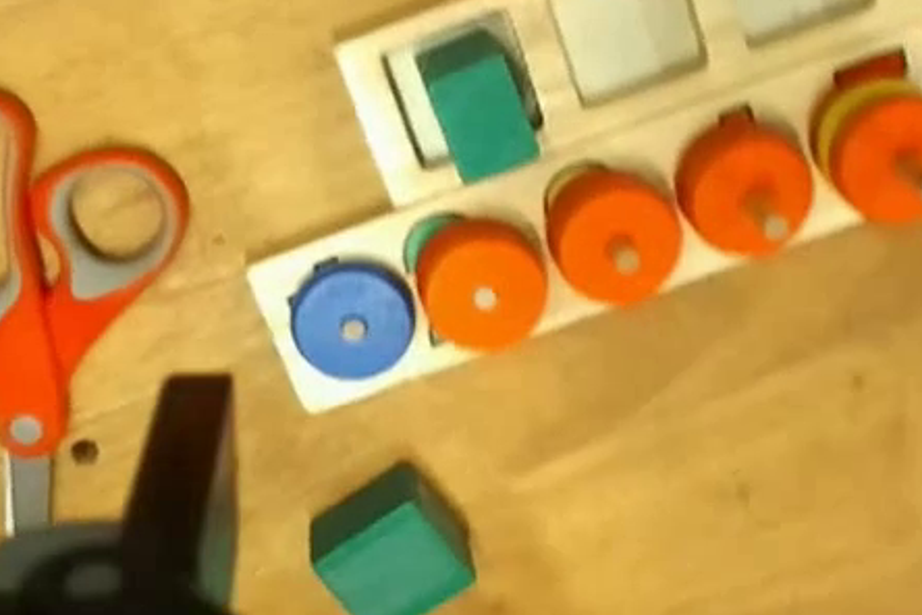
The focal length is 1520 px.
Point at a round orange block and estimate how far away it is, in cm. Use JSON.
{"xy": [617, 235], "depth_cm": 44.3}
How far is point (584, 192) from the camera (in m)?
0.45
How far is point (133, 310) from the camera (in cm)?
47.9
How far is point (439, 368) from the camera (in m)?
0.47
